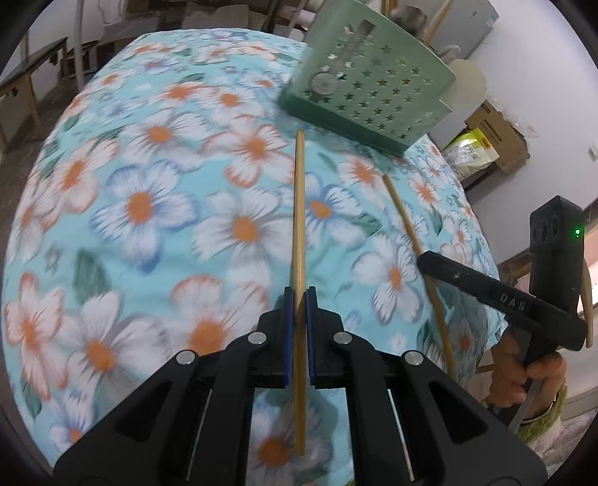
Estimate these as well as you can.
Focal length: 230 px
distant one of pixel column 123, row 242, pixel column 368, row 265: Pixel column 368, row 265.
distant one of pixel column 306, row 276, pixel column 339, row 177: Pixel column 339, row 177.
pixel column 144, row 77 depth from viewpoint: 16.0 cm.
est. distance pixel column 202, row 143 to pixel column 446, row 329: 25.1 cm.
distance from camera to pixel column 202, row 143: 14.4 cm.
